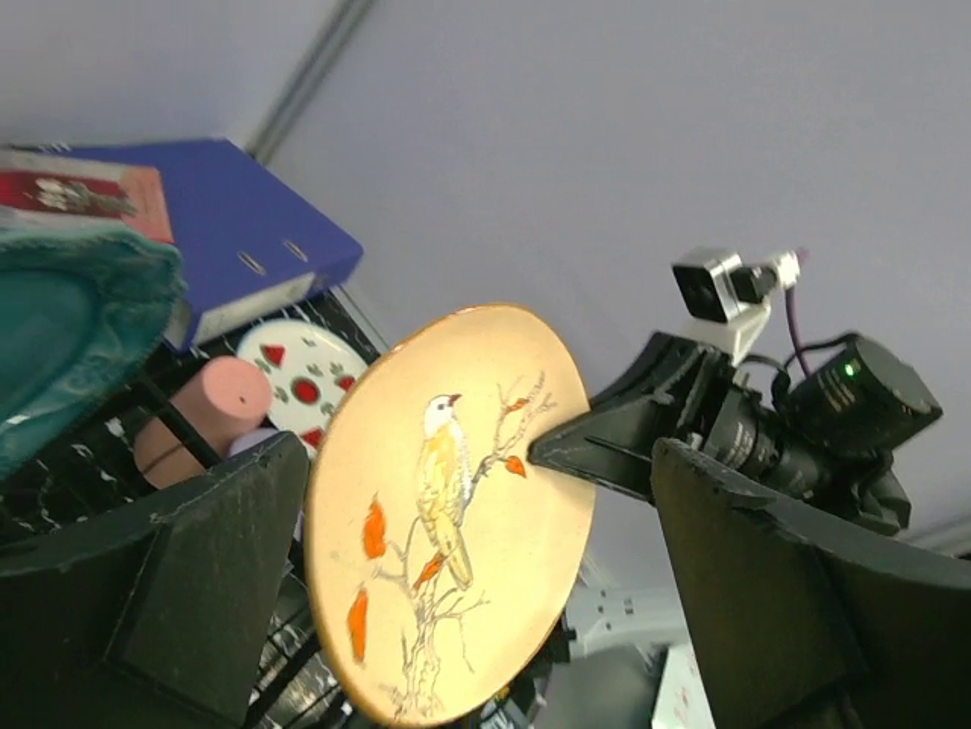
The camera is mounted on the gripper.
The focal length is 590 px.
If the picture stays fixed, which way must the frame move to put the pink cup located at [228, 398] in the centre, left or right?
left
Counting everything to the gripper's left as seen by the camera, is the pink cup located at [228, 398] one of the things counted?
yes
